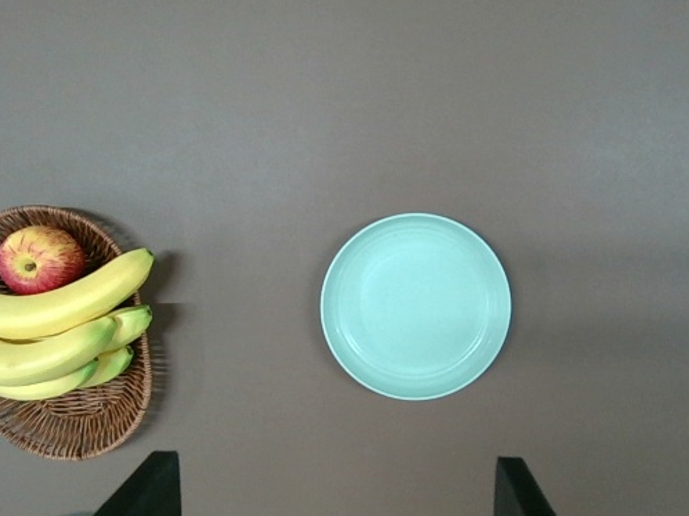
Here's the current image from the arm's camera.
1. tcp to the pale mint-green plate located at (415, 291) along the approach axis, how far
0.418 m or so.
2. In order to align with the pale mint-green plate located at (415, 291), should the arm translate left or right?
My answer: right.
